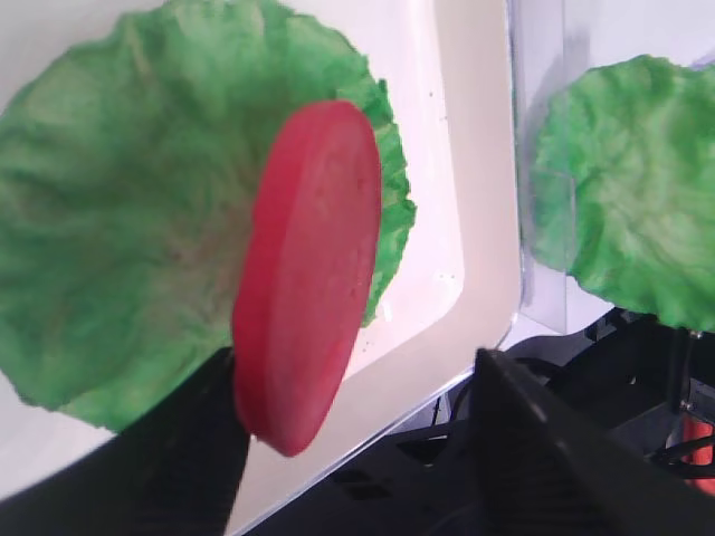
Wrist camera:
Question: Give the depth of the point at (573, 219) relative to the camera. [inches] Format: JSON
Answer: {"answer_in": 8.6}

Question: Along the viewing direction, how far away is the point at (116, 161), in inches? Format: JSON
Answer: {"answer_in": 4.8}

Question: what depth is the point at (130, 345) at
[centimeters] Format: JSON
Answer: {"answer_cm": 14.1}

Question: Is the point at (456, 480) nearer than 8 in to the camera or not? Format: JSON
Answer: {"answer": false}

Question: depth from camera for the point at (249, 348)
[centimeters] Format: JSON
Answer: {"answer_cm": 9.6}

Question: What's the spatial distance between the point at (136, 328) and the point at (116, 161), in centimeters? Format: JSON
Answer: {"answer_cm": 4.4}

